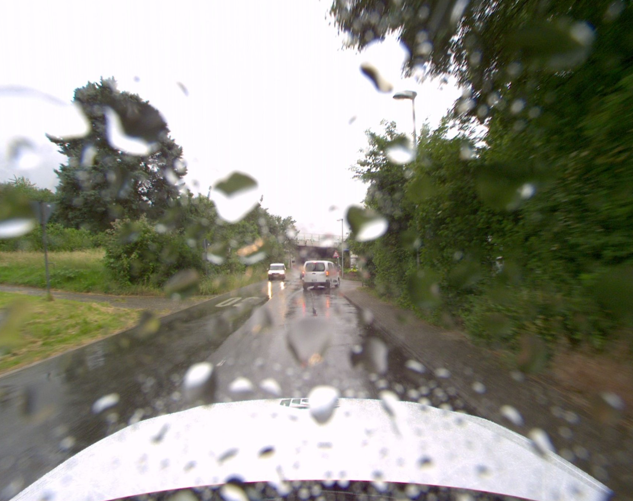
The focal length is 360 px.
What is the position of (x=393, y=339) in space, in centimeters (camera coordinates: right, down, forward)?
(154, 178, 726)

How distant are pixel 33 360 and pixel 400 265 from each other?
9996mm

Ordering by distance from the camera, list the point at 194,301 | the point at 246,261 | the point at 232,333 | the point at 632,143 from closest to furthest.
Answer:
the point at 632,143 → the point at 232,333 → the point at 194,301 → the point at 246,261

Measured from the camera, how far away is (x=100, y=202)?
63.2 ft

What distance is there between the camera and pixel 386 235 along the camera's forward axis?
1286cm

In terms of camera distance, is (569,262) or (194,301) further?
(194,301)

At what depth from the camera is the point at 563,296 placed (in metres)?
4.76

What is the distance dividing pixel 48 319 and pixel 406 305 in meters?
9.39

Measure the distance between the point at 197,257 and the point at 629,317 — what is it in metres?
19.9

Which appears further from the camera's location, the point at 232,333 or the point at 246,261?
the point at 246,261

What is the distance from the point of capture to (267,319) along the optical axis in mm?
9807

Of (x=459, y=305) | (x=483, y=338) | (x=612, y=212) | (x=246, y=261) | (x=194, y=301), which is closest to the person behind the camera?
(x=612, y=212)

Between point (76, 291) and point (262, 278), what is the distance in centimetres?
2263

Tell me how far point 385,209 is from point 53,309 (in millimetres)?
9722

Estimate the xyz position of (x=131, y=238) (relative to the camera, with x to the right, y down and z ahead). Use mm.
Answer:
(-9173, -564, 17351)

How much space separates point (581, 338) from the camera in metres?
4.58

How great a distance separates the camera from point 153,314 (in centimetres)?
1153

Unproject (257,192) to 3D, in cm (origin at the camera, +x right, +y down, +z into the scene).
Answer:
(-985, -926, 5896)

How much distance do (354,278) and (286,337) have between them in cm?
3056

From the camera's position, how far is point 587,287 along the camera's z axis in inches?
181

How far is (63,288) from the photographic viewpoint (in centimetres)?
1634

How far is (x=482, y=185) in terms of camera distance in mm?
6501

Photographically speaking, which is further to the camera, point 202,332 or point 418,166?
point 202,332
